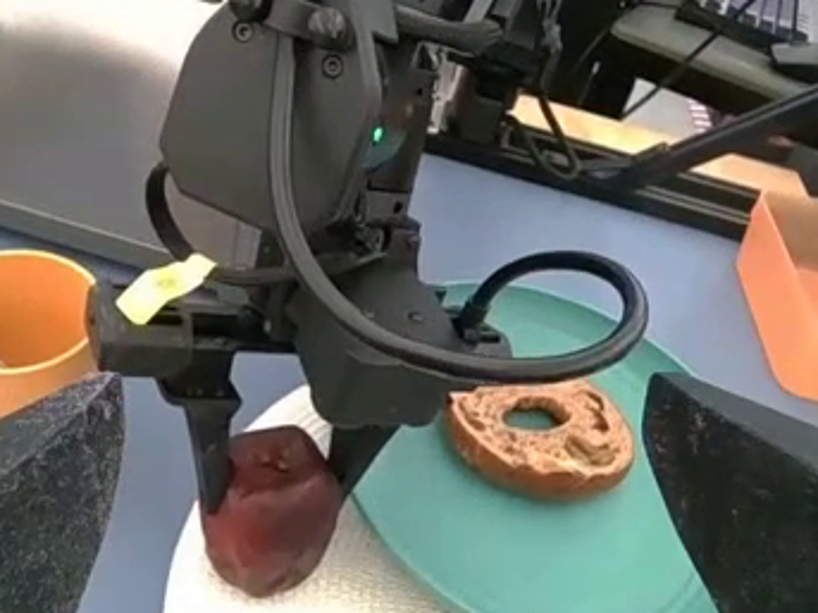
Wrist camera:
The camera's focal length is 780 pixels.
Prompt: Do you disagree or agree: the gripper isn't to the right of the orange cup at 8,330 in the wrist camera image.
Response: Disagree

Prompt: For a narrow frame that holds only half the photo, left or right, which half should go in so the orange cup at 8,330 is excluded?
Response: Right

